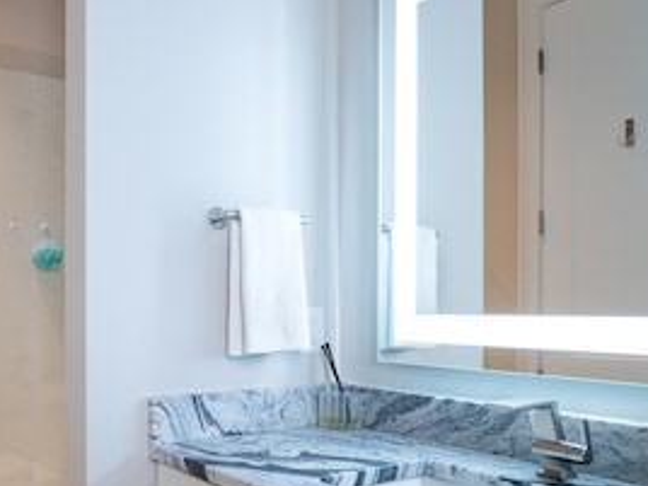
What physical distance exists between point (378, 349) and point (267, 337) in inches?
12.9

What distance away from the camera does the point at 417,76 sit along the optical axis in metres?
1.74

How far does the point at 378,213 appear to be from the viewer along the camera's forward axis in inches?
69.7

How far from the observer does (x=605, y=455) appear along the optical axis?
4.05 feet

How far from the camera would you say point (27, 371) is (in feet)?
8.27

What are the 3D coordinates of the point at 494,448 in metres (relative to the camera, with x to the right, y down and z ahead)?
(0.35, 0.44, 1.42)

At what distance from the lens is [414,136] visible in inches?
68.0

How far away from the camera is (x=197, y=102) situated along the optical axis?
62.4 inches

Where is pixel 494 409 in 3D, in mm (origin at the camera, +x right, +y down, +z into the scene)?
(348, 359, 1436)

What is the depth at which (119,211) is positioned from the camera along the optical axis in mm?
1422

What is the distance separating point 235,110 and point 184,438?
804 mm

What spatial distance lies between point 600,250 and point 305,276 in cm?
69

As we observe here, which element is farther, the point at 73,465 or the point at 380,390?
the point at 380,390

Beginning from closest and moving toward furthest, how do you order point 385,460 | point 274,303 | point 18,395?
1. point 385,460
2. point 274,303
3. point 18,395

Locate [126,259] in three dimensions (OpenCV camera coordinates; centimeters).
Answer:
(-44, 4, 142)

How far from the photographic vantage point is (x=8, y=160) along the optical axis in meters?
2.57

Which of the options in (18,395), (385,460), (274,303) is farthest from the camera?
(18,395)

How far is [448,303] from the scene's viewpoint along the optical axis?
1.62m

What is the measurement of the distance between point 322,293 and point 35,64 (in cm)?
169

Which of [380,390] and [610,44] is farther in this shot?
[380,390]

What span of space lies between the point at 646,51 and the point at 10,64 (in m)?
2.29

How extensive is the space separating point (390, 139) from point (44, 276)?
1.59m
